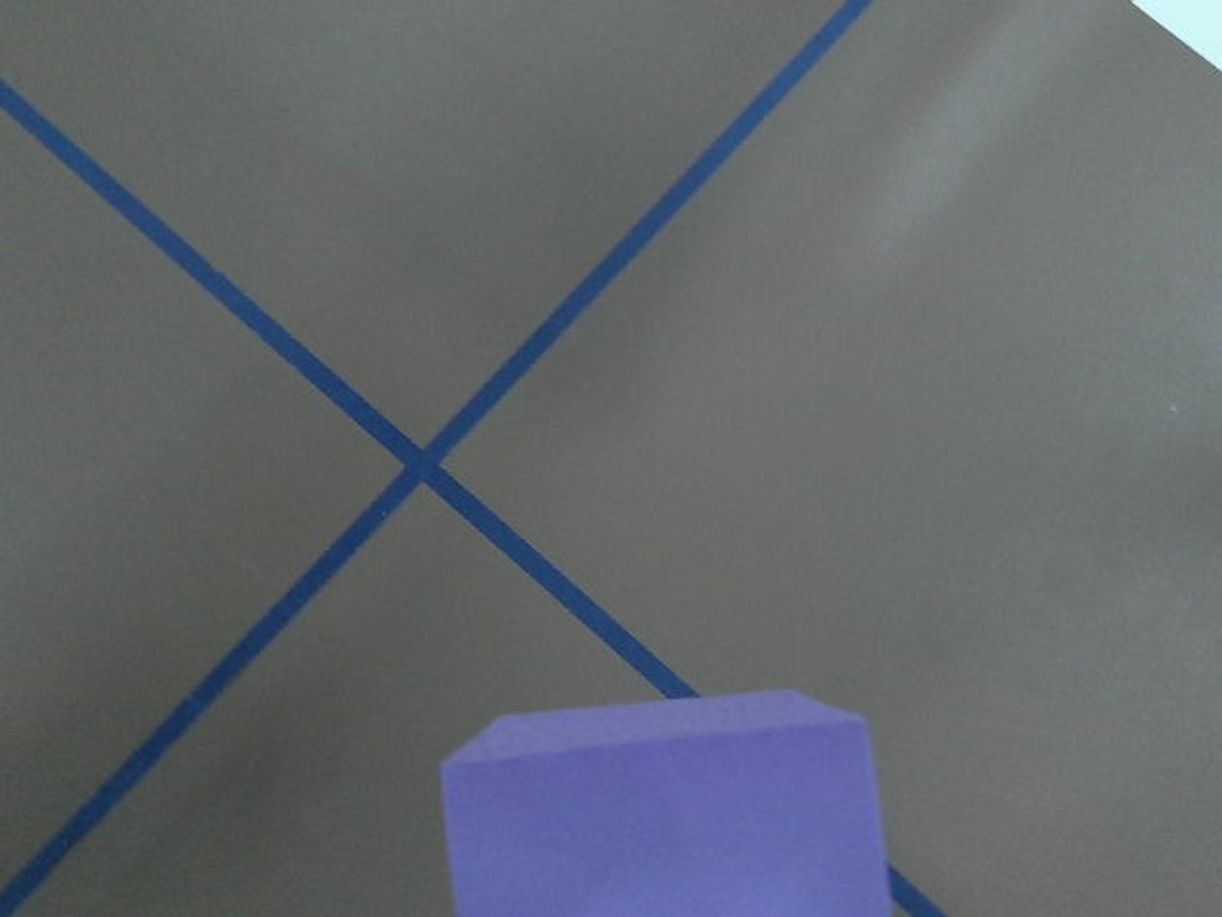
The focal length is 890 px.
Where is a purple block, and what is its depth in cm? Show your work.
Position in the image: (707, 807)
Edge pixels: (445, 804), (877, 804)
Span in pixels = 877 − 445 = 432 px
Physical span ≈ 5.9 cm
Depth = focal length × physical span / span in pixels = 890 × 5.9 / 432 = 12.2 cm
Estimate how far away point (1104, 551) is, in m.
0.392
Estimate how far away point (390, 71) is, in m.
0.415
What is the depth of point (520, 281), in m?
0.402
